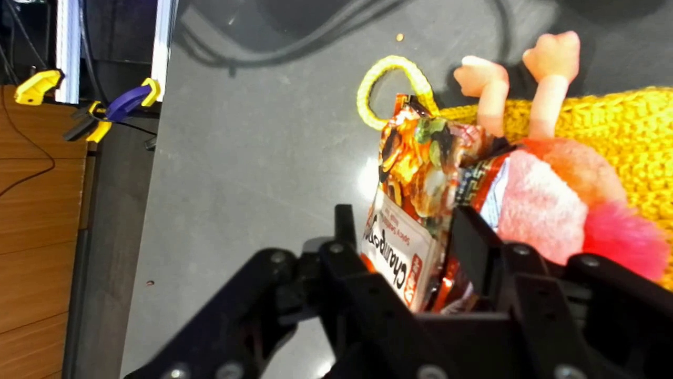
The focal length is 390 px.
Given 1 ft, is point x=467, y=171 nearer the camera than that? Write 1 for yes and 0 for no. 1
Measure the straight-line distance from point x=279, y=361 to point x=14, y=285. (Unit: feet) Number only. 7.7
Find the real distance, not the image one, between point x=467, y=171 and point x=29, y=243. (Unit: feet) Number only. 8.3
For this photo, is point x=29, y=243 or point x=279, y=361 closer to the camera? point x=279, y=361
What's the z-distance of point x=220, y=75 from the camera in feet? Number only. 1.4
